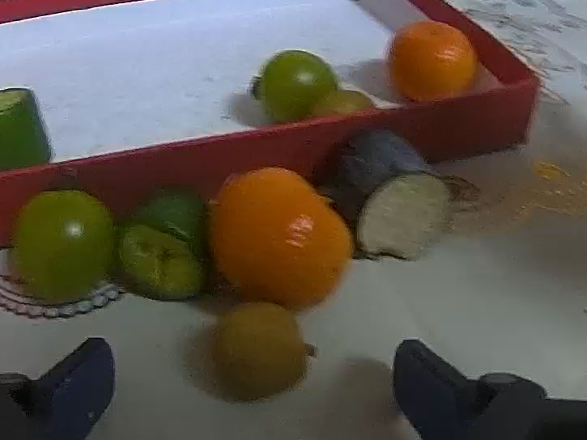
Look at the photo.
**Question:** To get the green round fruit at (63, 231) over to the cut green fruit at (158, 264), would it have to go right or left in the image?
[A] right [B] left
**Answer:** A

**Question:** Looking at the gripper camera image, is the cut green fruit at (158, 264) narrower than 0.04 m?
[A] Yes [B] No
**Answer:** A

